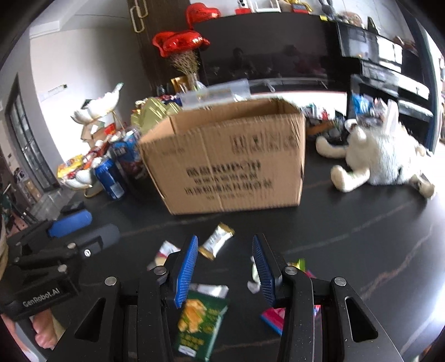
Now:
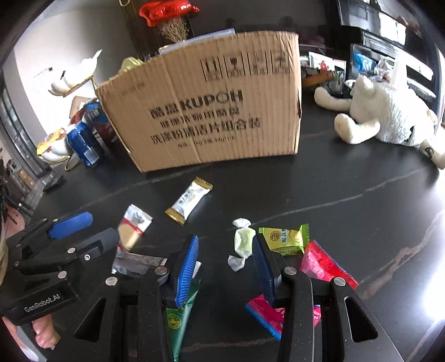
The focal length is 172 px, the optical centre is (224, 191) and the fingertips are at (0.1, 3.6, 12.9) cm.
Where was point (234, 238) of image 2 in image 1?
[251, 269]
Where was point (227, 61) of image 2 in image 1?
[251, 139]
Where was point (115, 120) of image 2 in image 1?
[154, 172]
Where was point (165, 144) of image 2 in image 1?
[196, 195]
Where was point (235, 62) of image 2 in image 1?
[256, 140]
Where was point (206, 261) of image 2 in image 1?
[229, 285]
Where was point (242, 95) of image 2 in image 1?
[260, 165]
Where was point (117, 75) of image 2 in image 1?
[158, 137]
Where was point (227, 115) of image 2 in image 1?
[247, 178]
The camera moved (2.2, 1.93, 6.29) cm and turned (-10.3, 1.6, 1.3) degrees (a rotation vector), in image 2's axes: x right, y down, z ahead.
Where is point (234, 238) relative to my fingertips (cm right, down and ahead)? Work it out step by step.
Match in image 1: (251, 269)
Lens distortion: too large to triangulate
Depth by eye ~ 16.0 cm
Right of the camera = (x - centre x) * depth / focal length = (234 - 224) * 16.0 / 172 = 0.9 cm
Down from the camera = (y - centre y) * depth / focal length = (238 - 191) * 16.0 / 172 = 4.4 cm
From the fingertips = (right, down, depth) - fingertips = (0.9, 4.4, 16.0) - (0.1, 3.6, 12.9) = (0.8, 0.8, 3.1) cm
Would the fingertips close on that exact spot? no
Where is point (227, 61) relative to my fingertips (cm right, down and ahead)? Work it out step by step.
Match in image 1: (251, 139)
Lens distortion: too large to triangulate
Depth by eye ~ 11.9 cm
Right of the camera ~ 0.3 cm
Down from the camera ~ -11.5 cm
From the fingertips = (right, down, depth) - fingertips = (0.3, -11.5, 11.9) - (0.1, 3.6, 12.9) = (0.2, -15.1, -1.0) cm
Would the fingertips close on that exact spot? no
